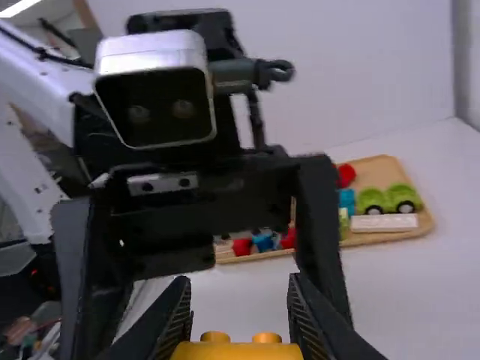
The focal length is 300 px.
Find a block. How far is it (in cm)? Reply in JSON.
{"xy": [388, 223], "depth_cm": 45.8}
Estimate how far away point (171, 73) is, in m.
0.10
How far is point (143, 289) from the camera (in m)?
0.53
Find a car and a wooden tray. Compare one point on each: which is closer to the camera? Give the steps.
Car: at (402, 196), depth: about 48.1 cm
Wooden tray: at (382, 170), depth: about 60.7 cm
Comparison: 48.1 < 60.7
Closer to the camera: car
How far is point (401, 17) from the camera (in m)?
0.62
